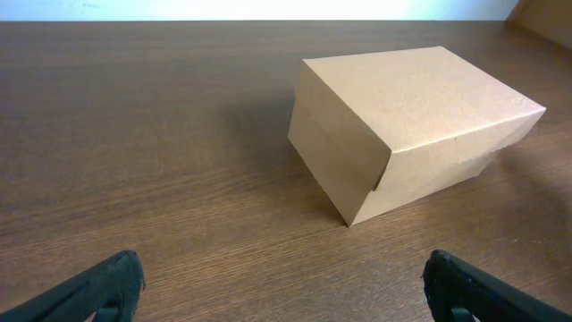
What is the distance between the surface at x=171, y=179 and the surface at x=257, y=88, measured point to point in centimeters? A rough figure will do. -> Around 19 cm.
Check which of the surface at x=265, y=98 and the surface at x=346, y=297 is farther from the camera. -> I'd go with the surface at x=265, y=98.
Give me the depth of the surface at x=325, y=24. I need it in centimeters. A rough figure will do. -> About 62 cm from the camera.
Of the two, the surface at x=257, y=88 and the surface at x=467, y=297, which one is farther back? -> Farther: the surface at x=257, y=88
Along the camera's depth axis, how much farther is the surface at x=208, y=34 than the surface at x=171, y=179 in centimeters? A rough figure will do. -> Close to 23 cm.
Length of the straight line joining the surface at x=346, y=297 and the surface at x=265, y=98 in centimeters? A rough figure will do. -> I'd say 27 cm.
